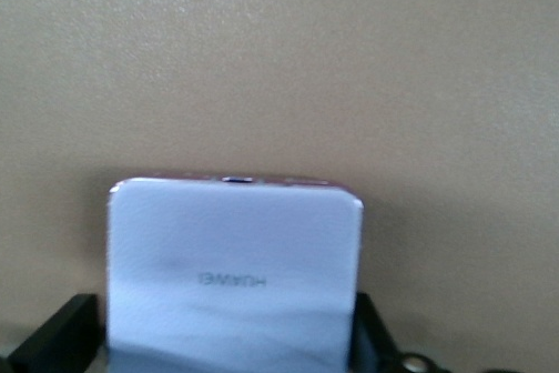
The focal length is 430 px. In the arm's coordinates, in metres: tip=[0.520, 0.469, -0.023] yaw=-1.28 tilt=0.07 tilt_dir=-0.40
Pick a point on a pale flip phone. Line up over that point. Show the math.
Pale flip phone: at (234, 291)
Where the gripper would land: (225, 303)
Error right in the image ≈ 0.004 m
Error up in the image ≈ 0.021 m
Image right, in the arm's axes = (cos(yaw), sin(yaw)) = (cos(-1.28), sin(-1.28)) = (0.287, -0.958)
Image up, in the arm's axes = (-sin(yaw), cos(yaw)) = (0.958, 0.287)
Move = error right × image right + error up × image up = 0.004 × (0.287, -0.958) + 0.021 × (0.958, 0.287) = (0.021, 0.002) m
Target = tip + move = (0.520, 0.469) + (0.021, 0.002) = (0.541, 0.471) m
Distance to move = √(0.021² + 0.002²) = 0.021 m
Lined up before the move (within 0.02 m)? 0.021 ≥ 0.02, so no
